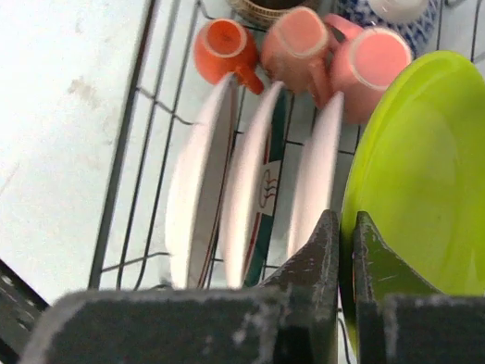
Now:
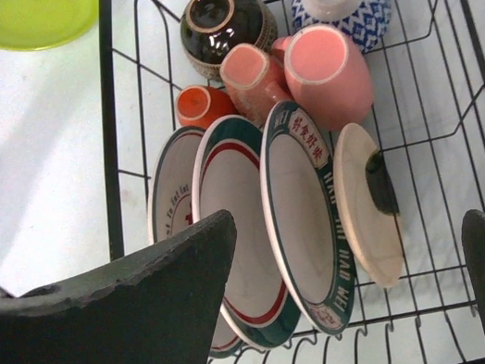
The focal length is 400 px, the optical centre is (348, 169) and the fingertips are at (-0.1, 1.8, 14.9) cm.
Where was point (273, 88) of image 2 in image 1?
[318, 66]
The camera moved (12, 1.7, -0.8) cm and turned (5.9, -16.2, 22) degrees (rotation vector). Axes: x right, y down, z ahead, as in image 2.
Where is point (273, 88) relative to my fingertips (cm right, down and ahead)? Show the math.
In image 1: (318, 66)
Lens distortion: small
With the camera's turn undone = (318, 66) rotated by (-5.9, 16.2, -22) degrees = (401, 105)
Disparity in x = 401 − 273 = 128 px
Pixels from centre = 401 − 348 = 53 px
Depth = (focal length × move right − pixels from centre × move ahead) / disparity = (400 × 12 − 53 × (-0.8)) / 128 = (4800 − (-42.4)) / 128 = 4842.4 / 128 = 37.8 cm
Right of the camera = (x − centre x) × depth / focal length = (273 − 348) × 37.8 / 400 = -7.1 cm
Down from the camera = (y − centre y) × depth / focal length = (88 − 169) × 37.8 / 400 = -7.7 cm
Offset = (right, down, depth) − fingertips = (-7.1, -7.7, 37.8) − (-0.1, 1.8, 14.9) = (-7.0, -9.5, 22.9) cm
If I closed now, would that point be between the fingertips? no
